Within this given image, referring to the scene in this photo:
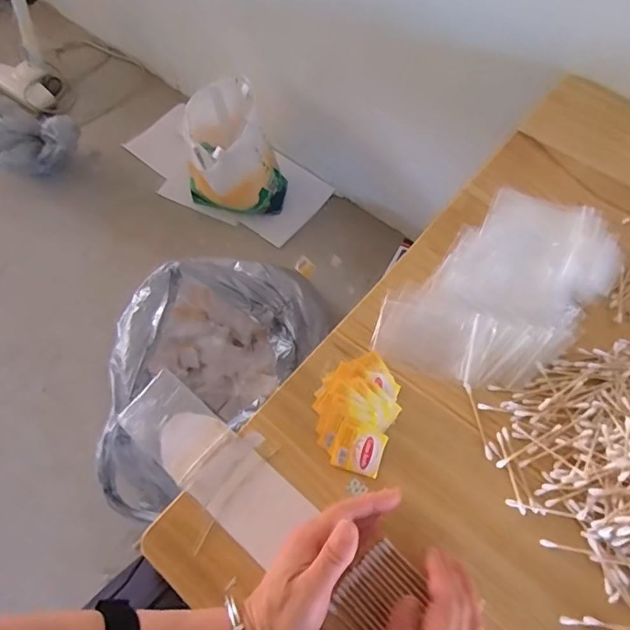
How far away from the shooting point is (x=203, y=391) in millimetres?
1168

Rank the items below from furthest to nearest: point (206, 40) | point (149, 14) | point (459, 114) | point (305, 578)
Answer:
point (206, 40), point (149, 14), point (459, 114), point (305, 578)

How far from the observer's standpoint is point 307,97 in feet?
4.573

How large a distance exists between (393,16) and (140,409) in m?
1.251

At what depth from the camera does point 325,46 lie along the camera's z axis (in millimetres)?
1302

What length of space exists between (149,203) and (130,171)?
1.547ft

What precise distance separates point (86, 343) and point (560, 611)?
1.613 meters

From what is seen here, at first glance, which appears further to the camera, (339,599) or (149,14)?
(149,14)

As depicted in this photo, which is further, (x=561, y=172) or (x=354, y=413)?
(x=561, y=172)

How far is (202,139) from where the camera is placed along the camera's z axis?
58.91 inches

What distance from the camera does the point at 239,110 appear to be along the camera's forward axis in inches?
56.69

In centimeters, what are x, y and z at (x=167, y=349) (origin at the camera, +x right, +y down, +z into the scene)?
(-36.3, 8.4, 120.6)

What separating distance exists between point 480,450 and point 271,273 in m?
0.798

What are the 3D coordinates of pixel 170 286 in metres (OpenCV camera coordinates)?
(-0.352, -0.069, 1.193)

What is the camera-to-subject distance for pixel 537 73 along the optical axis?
1237 millimetres

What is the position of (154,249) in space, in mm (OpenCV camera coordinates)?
(-583, -236, 1773)

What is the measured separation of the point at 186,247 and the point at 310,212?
46.7 cm

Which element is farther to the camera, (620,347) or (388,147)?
(388,147)

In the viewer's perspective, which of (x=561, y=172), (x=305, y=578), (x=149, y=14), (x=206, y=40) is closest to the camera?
(x=305, y=578)

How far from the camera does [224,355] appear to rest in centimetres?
120.9

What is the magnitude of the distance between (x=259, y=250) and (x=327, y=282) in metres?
0.258

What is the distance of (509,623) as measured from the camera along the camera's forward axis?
1.318 feet

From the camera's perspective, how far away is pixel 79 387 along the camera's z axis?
1411 mm
